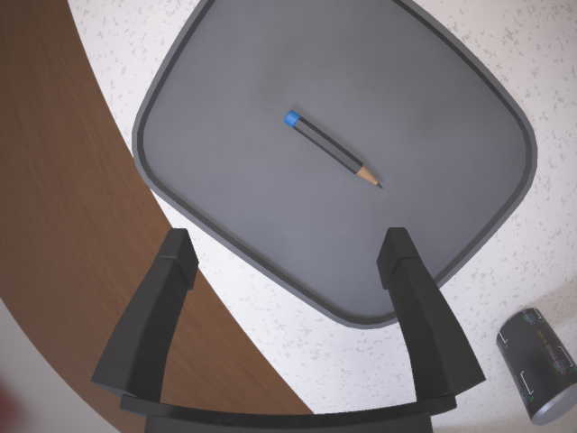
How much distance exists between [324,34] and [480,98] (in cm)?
12.8

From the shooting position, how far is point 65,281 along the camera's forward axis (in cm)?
163.0

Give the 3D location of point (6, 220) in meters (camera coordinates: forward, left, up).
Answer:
(1.583, 2.461, -0.035)

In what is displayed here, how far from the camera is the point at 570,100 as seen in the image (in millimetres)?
146

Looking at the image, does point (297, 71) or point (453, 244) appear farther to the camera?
point (453, 244)

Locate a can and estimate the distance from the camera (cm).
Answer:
[538,365], 16.1 cm

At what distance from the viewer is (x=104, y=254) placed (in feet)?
4.65

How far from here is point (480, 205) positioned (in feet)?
0.65

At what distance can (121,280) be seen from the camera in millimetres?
1463

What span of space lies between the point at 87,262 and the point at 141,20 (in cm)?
179.5

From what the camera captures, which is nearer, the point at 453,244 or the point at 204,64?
the point at 204,64

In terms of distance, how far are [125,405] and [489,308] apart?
12.40 inches

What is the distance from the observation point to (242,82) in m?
0.20

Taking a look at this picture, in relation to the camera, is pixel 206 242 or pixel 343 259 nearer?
pixel 343 259

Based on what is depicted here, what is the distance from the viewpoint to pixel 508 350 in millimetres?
209

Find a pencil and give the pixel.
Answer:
(329, 146)

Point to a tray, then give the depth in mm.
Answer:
(364,102), 187 mm

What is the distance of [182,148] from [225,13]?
117 mm

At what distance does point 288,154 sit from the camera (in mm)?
211

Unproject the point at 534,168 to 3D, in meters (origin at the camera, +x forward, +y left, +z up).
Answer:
(0.167, -0.202, 0.040)
